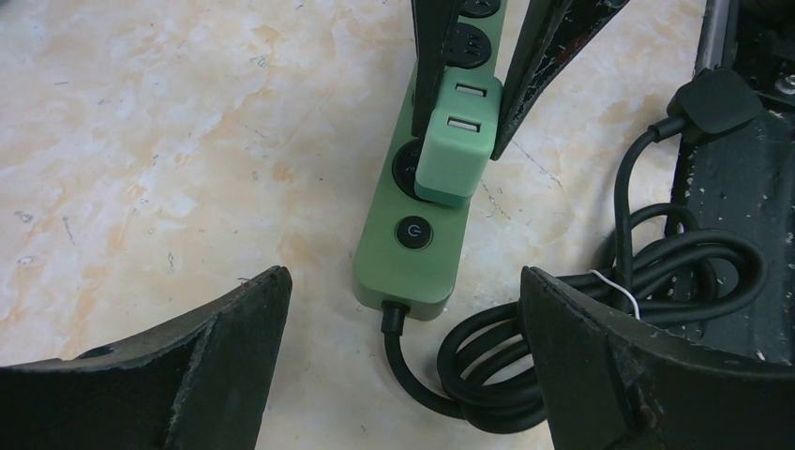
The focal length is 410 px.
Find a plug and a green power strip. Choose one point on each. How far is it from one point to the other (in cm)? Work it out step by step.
Plug: pixel (716, 102), depth ≈ 22.5 cm
Green power strip: pixel (407, 258), depth ≈ 17.8 cm
Offset in the image plane ≈ 19.4 cm
Depth offset = 22.5 - 17.8 = 4.7 cm
Total distance = sqrt(offset in the image plane^2 + depth offset^2) = sqrt(19.4^2 + 4.7^2) = 20.0 cm
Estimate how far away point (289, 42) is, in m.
0.270
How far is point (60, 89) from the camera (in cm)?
24.2
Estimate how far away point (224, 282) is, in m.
0.198
